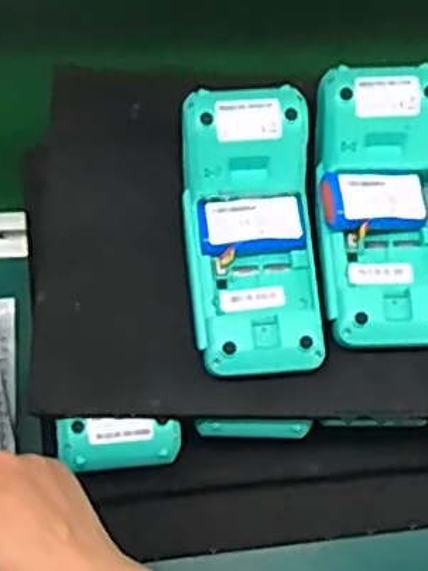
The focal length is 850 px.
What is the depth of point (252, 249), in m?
0.515
